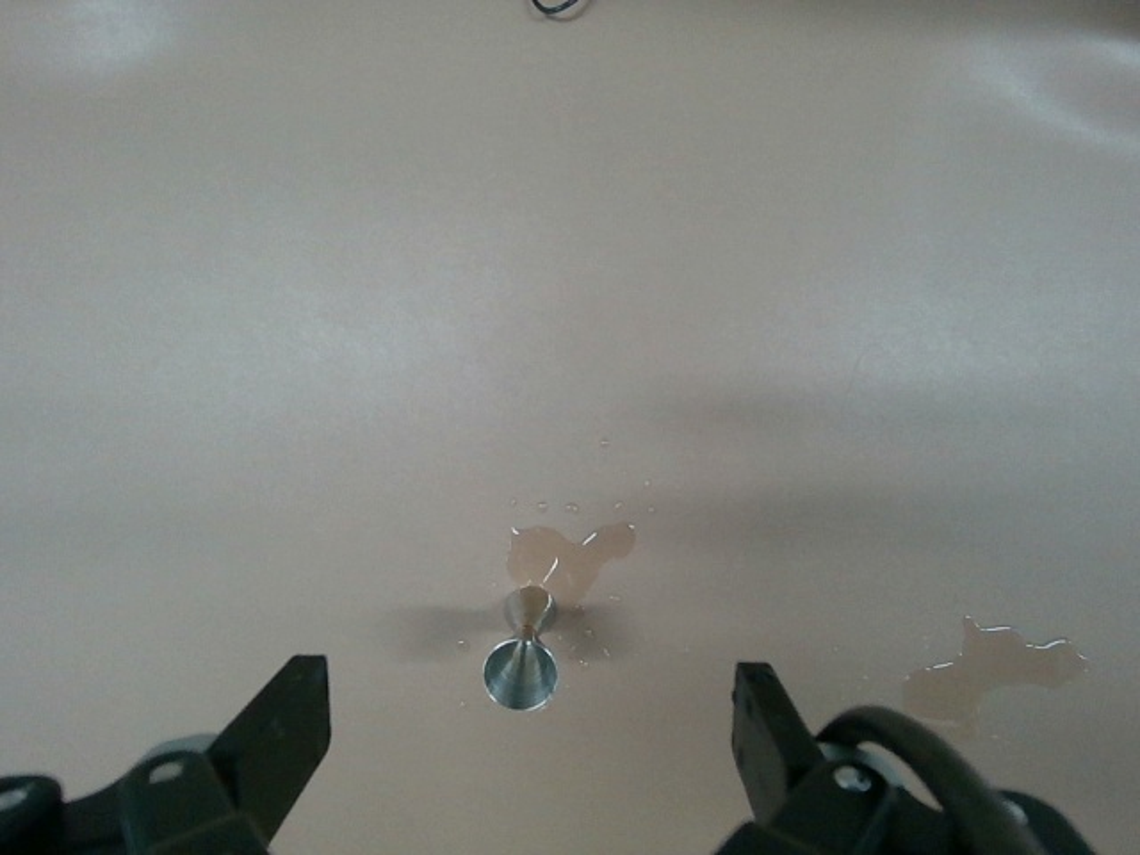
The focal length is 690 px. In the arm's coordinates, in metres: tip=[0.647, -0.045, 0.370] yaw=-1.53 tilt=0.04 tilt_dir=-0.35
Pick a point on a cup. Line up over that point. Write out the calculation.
Cup: at (524, 663)
Where the gripper would land: (556, 489)
Error right in the picture ≈ -0.021 m
Error up in the picture ≈ -0.100 m
Picture right, in the arm's axes = (cos(yaw), sin(yaw)) = (cos(-1.53), sin(-1.53)) = (0.041, -0.999)
Picture up, in the arm's axes = (-sin(yaw), cos(yaw)) = (0.999, 0.041)
Move = error right × picture right + error up × picture up = -0.021 × (0.041, -0.999) + (-0.100) × (0.999, 0.041) = (-0.101, 0.017) m
New position = tip + move = (0.647, -0.045) + (-0.101, 0.017) = (0.546, -0.028) m
Distance to move = √((-0.101)² + 0.017²) = 0.102 m
Lined up before the move (within 0.02 m)? 0.102 ≥ 0.02, so no
